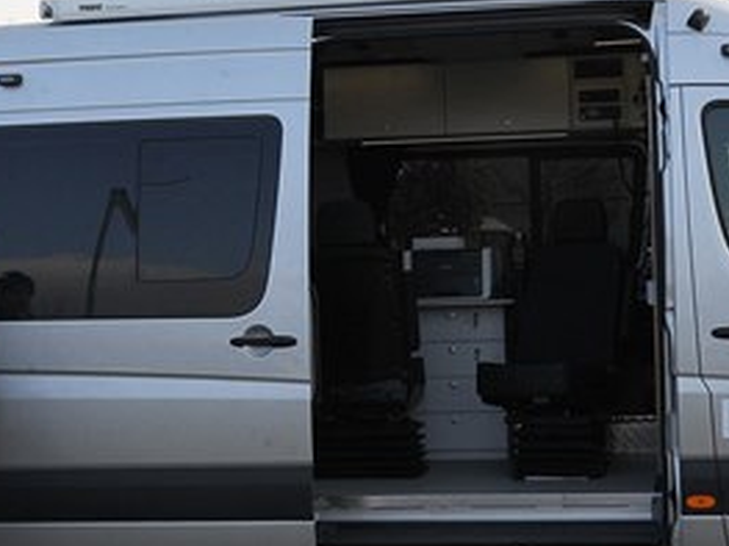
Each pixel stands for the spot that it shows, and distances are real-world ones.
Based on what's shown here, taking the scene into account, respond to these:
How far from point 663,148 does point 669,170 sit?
10cm

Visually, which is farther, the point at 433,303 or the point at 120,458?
the point at 433,303

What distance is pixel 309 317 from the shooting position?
6217mm

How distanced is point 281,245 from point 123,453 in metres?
1.05

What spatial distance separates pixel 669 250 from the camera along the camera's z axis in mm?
6004

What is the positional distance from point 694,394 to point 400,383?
1.96 meters

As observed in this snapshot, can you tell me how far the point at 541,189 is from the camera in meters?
8.62

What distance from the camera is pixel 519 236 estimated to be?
851 cm

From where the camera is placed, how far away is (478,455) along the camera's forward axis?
7910 millimetres

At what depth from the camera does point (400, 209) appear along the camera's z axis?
28.9 feet

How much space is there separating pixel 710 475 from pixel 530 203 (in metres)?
2.99

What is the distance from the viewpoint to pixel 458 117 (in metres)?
8.30

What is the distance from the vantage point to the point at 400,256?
798 centimetres

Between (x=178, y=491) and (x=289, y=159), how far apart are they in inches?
55.9

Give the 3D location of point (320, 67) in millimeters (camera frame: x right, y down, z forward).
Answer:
(-224, -1044, 7891)

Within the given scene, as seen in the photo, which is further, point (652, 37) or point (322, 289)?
point (322, 289)

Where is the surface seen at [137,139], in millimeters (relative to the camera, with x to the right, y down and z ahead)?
(-947, -556, 6515)

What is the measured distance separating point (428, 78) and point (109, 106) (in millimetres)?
2192

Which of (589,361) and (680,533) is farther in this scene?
(589,361)

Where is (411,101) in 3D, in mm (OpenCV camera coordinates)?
(253, -917, 8244)

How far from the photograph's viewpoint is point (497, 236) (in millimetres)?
8513
